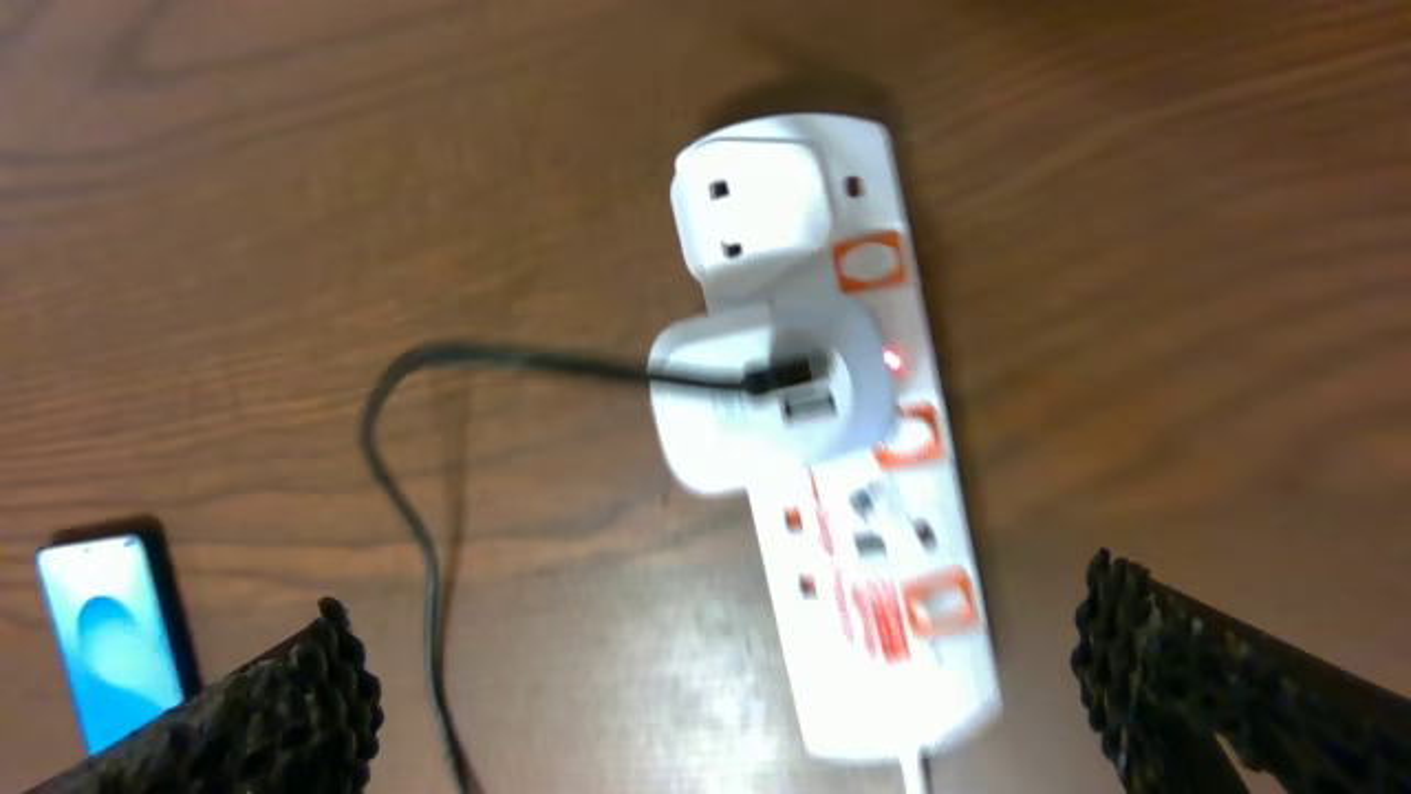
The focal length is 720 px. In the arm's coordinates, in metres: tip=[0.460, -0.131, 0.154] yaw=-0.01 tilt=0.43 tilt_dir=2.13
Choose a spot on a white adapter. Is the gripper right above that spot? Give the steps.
White adapter: pixel (834, 448)
Where the gripper would land: (802, 475)
Error right in the picture ≈ 0.012 m
Error up in the picture ≈ 0.013 m
Picture right, in the arm's axes = (cos(yaw), sin(yaw)) = (cos(-0.01), sin(-0.01)) = (1.000, -0.010)
Picture up, in the arm's axes = (-sin(yaw), cos(yaw)) = (0.010, 1.000)
Move = error right * picture right + error up * picture up = 0.012 * (1.000, -0.010) + 0.013 * (0.010, 1.000) = (0.012, 0.013) m
Goal = tip + move = (0.460, -0.131) + (0.012, 0.013) = (0.472, -0.118) m
Length of the move = sqrt(0.012^2 + 0.013^2) = 0.018 m
Lined up (within 0.02 m)? 0.018 < 0.02, so yes
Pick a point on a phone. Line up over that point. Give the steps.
Phone: pixel (104, 563)
Where the gripper would land: (802, 475)
Error right in the picture ≈ -0.328 m
Error up in the picture ≈ -0.064 m
Picture right, in the arm's axes = (cos(yaw), sin(yaw)) = (cos(-0.01), sin(-0.01)) = (1.000, -0.010)
Picture up, in the arm's axes = (-sin(yaw), cos(yaw)) = (0.010, 1.000)
Move = error right * picture right + error up * picture up = -0.328 * (1.000, -0.010) + (-0.064) * (0.010, 1.000) = (-0.329, -0.061) m
Goal = tip + move = (0.460, -0.131) + (-0.329, -0.061) = (0.131, -0.192) m
Length of the move = sqrt((-0.329)^2 + (-0.061)^2) = 0.335 m
Already lined up (within 0.02 m)? 0.335 >= 0.02, so no
